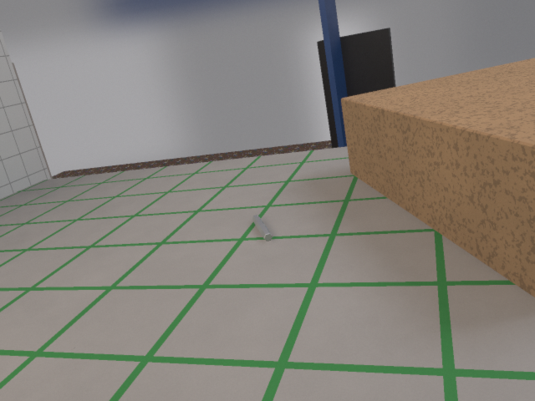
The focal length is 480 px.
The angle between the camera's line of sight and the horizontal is 18 deg.
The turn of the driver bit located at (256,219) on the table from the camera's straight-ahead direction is 9 deg.
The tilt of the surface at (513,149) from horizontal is 90 deg.
